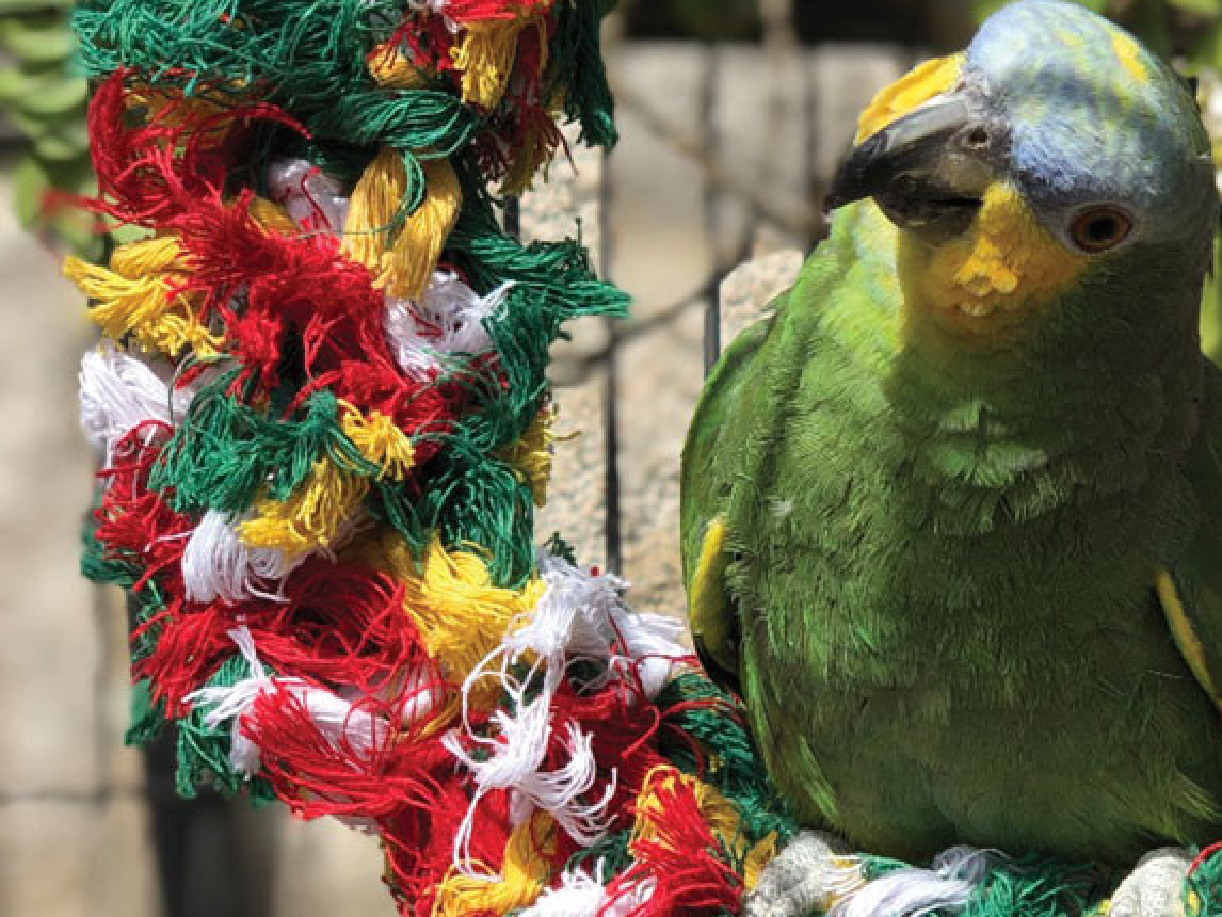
Input: I'd like the distance from the camera to the parrot at (1001,472).
(1) 1340mm
(2) 690mm
Output: 2
Input: I'd like the distance from the camera to the rainbow ring parrot toy at (982,361).
(1) 76mm
(2) 158mm
(3) 682mm
(4) 328mm
Output: 3
